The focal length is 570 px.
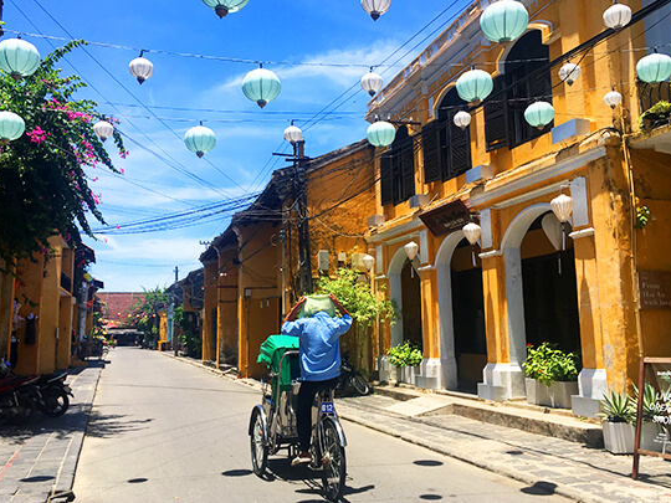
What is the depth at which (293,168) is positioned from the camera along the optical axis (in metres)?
17.3

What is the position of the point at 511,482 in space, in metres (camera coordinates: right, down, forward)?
(2.00, 2.63, 6.52)

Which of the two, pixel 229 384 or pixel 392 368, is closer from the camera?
pixel 392 368

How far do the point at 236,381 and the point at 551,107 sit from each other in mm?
15169

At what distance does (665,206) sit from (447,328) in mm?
5877

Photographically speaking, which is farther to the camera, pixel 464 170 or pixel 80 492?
pixel 464 170

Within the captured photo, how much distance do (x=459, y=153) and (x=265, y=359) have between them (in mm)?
8284

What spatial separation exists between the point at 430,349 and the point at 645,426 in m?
6.86

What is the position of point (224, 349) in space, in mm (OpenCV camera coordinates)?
(-5256, 4638, 26688)

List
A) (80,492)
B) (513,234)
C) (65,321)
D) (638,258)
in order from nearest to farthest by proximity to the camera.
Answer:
(80,492), (638,258), (513,234), (65,321)

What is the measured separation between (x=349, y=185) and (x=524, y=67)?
7.63 m

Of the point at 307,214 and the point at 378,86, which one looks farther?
the point at 307,214

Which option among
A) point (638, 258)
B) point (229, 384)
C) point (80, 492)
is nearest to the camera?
point (80, 492)

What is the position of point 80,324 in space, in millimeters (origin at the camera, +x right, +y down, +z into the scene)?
(-15258, 4382, 33514)

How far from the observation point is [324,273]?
1765cm

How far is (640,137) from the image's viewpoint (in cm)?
891

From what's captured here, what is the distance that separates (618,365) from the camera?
8.80m

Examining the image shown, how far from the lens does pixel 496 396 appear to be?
11393mm

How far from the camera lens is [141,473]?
266 inches

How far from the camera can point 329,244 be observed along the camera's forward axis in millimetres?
17721

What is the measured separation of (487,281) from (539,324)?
2657 mm

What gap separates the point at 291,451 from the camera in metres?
6.78

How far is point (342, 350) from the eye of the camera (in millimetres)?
16418
